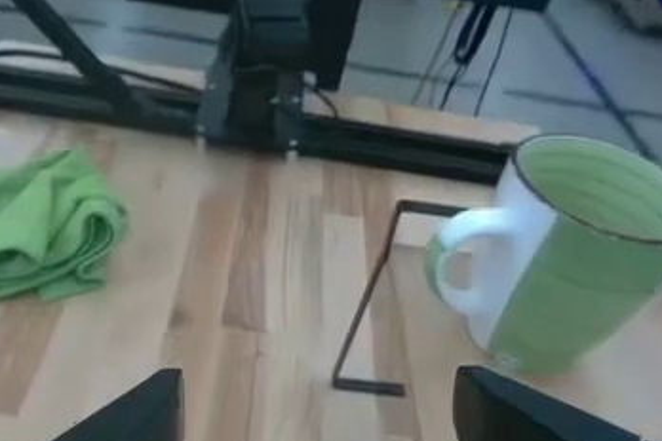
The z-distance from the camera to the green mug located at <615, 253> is 26.1 centimetres.
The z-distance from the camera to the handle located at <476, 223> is 28.2 centimetres.
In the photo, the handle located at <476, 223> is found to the right of the gripper.
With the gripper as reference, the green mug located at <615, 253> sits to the right.
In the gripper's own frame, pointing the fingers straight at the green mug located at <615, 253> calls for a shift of 14.0 centimetres right and 2.4 centimetres down.
